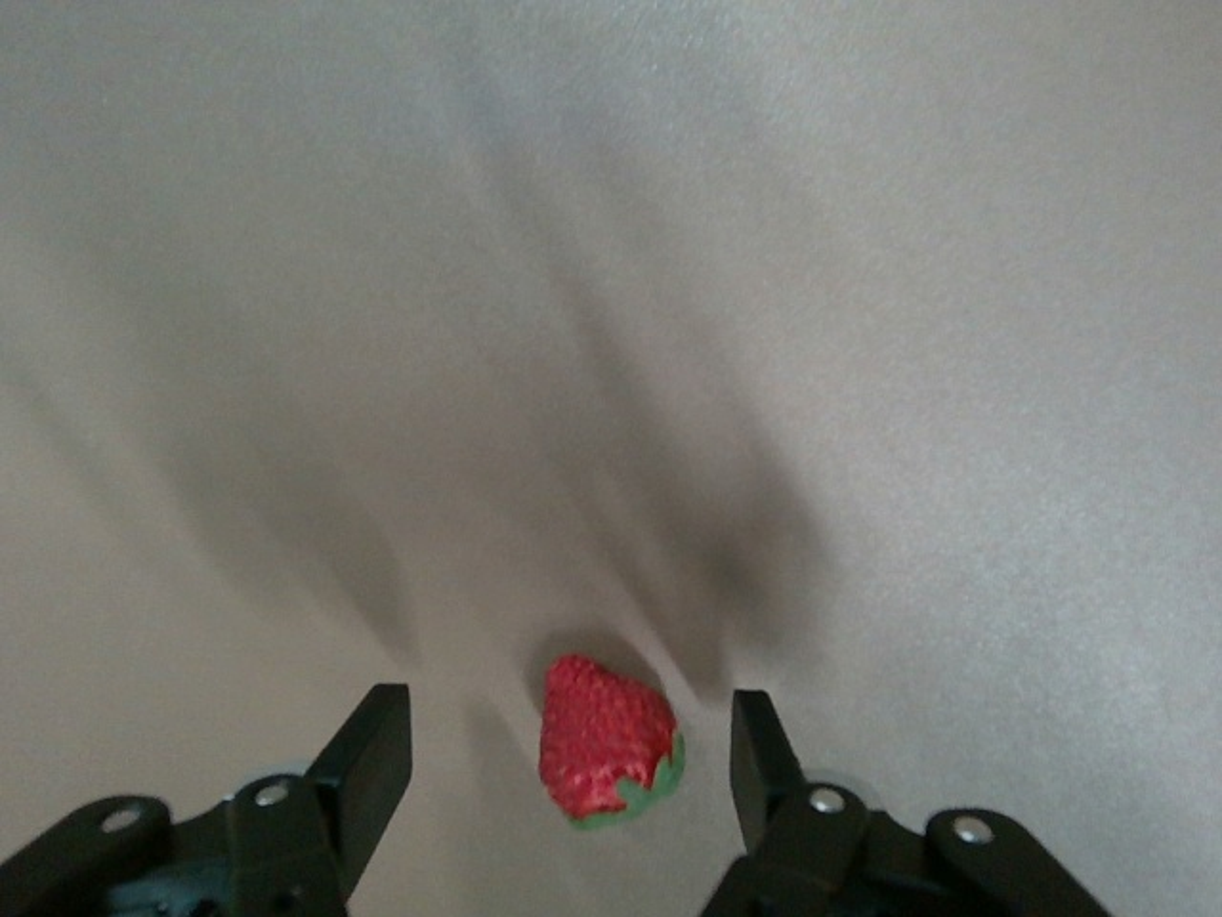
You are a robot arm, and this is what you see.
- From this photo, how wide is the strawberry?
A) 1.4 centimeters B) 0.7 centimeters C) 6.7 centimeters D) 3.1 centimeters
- D) 3.1 centimeters
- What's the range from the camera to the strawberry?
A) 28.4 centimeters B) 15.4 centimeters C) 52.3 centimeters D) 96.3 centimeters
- B) 15.4 centimeters
